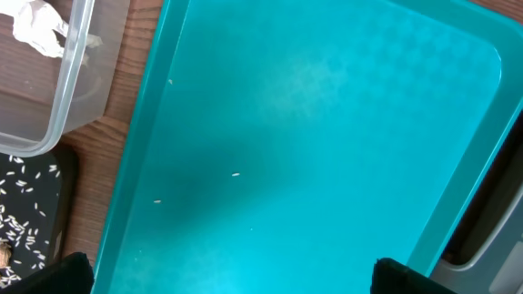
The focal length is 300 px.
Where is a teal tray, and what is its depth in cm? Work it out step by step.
Pixel: (339, 99)
Opposite edges: (122, 163), (489, 163)
Size in the image = 489 - 122 = 367 px
True size ≈ 31.9 cm
Depth = focal length · true size / size in the image = 300 · 31.9 / 367 = 26.1 cm
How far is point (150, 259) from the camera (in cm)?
28.1
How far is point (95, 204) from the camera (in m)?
0.270
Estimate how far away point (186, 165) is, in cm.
26.0
